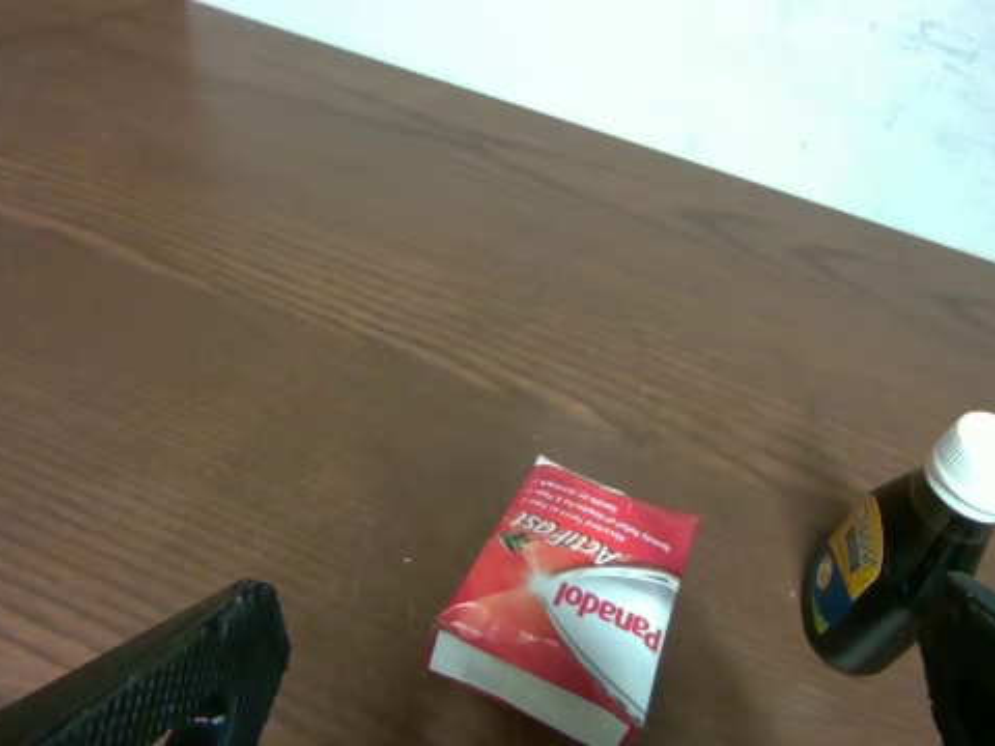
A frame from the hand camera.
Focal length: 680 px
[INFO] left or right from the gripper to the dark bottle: Right.
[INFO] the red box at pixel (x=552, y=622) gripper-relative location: 11 mm to the left, 96 mm down, 89 mm forward.
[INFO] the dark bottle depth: 223 mm.
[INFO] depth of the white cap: 203 mm.
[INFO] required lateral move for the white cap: Right.
